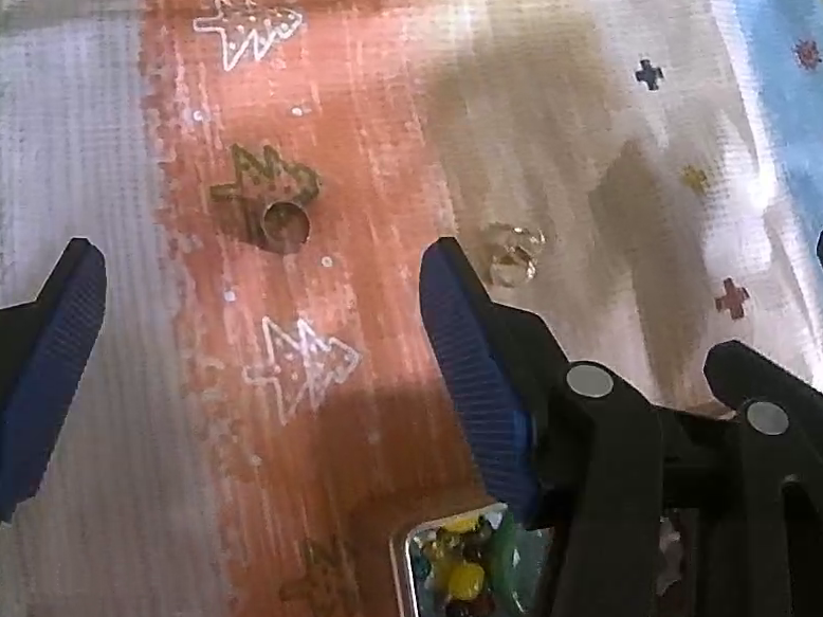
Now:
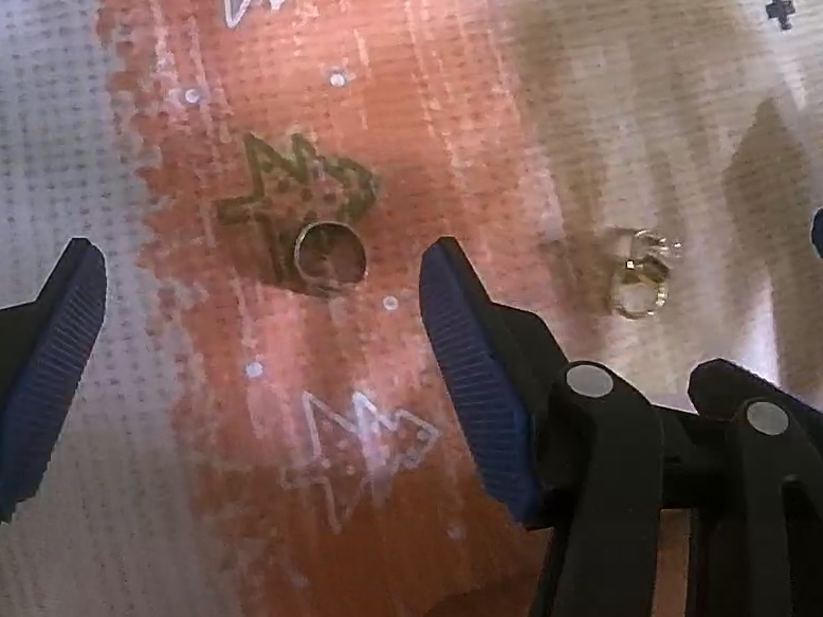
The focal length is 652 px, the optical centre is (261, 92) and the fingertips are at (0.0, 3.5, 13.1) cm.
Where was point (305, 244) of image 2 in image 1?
[269, 216]
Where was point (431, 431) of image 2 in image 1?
[353, 355]
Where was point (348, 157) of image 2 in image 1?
[302, 163]
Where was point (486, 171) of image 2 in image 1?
[398, 179]
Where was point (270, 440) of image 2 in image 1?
[238, 346]
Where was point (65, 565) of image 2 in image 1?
[82, 435]
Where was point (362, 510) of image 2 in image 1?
[303, 409]
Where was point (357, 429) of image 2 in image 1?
[300, 346]
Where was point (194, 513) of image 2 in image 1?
[181, 394]
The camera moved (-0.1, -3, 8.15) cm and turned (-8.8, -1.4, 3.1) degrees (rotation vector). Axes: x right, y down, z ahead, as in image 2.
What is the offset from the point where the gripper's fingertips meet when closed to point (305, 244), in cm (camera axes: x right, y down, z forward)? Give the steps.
In image 1: (269, 216)
Lens distortion: small
Corrected for the turn = (269, 216) rotated by (8.8, 1.4, -3.1) degrees = (289, 113)
Parallax in y = 113 − 244 = -131 px
Pixels from centre = 113 − 92 = 21 px
Depth = (focal length × move down − pixels from centre × move ahead) / parallax = (652 × (-3) − 21 × 8.15) / (-131) = (-1956 − 171.15) / (-131) = -2127.15 / (-131) = 16.2 cm
Right of the camera = (x − centre x) × depth / focal length = (305 − 261) × 16.2 / 652 = 1.1 cm
Down from the camera = (y − centre y) × depth / focal length = (244 − 92) × 16.2 / 652 = 3.8 cm
Offset = (right, down, depth) − fingertips = (1.1, 3.8, 16.2) − (0.0, 3.5, 13.1) = (1.1, 0.3, 3.1) cm
Between the fingers? no
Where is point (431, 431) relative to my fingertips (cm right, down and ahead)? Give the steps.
In image 1: (353, 355)
Lens distortion: too large to triangulate
Depth ≈ 14.7 cm
Right of the camera ≈ 4.4 cm
Down from the camera ≈ 8.7 cm
Offset = (right, down, depth) − fingertips = (4.4, 8.7, 14.7) − (0.0, 3.5, 13.1) = (4.4, 5.2, 1.6) cm
Between the fingers? no
